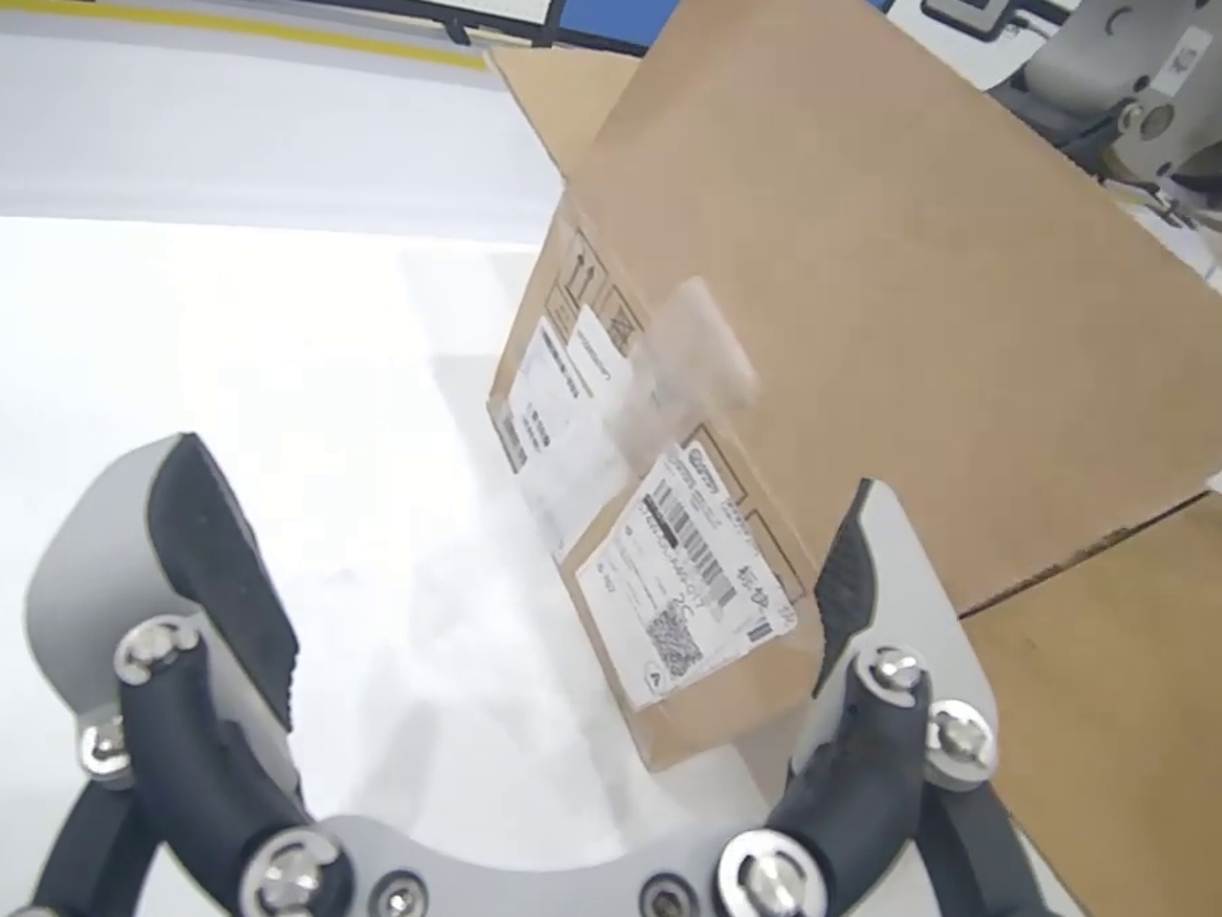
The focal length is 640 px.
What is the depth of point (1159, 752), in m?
0.184
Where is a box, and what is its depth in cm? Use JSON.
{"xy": [812, 268], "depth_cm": 19.7}
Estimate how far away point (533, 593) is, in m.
0.347
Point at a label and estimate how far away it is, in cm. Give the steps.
Pixel: (681, 593)
Endpoints: (629, 501), (718, 668)
Size in the image = √((718 - 629)² + (668 - 501)²) = 189 px
Physical size ≈ 7.8 cm
Depth = focal length × physical size / size in the image = 640 × 7.8 / 189 = 26.4 cm
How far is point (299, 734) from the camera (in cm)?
27.1
